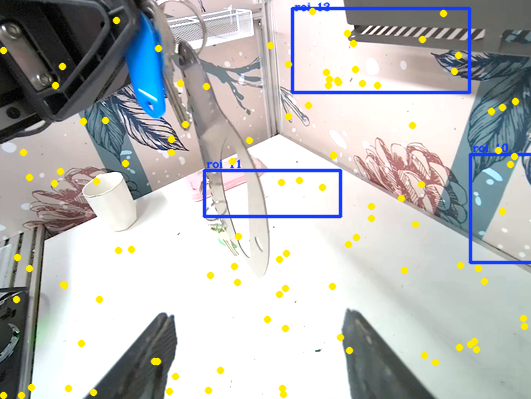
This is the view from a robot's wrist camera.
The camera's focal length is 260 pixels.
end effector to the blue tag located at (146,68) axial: 64 mm.
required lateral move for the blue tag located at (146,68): Left.
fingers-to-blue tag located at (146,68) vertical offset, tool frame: 76 mm up.
